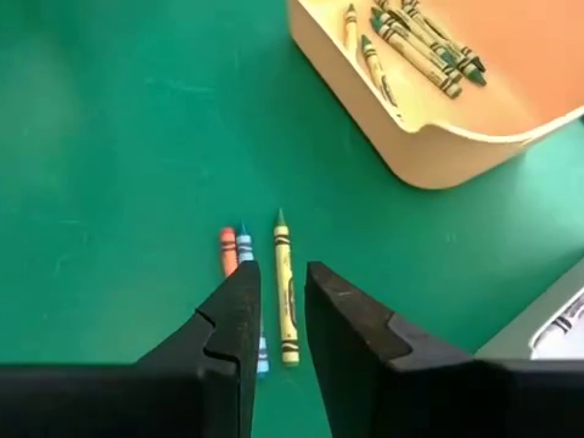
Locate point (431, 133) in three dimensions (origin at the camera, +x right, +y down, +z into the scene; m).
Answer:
(0.068, -0.042, 0.202)

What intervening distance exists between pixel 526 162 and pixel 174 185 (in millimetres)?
237

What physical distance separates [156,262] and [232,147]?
0.092 metres

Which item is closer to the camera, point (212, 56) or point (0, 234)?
point (0, 234)

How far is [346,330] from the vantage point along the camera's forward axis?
7.7 cm

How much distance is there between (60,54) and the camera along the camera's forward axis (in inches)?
11.19

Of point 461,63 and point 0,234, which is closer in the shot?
point 0,234

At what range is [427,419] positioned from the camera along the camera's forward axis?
0.052m

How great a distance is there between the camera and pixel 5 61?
0.277 meters

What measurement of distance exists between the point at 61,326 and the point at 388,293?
187 mm

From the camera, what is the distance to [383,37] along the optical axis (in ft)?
1.022

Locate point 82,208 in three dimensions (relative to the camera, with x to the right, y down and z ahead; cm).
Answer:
(-13.2, -0.7, 23.7)

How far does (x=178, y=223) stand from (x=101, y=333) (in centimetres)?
7.7

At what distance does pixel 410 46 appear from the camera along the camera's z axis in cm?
30.5

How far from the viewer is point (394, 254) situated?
246 millimetres

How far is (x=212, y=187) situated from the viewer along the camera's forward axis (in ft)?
0.827

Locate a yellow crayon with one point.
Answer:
[284, 292]

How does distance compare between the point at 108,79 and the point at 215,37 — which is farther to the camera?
the point at 215,37
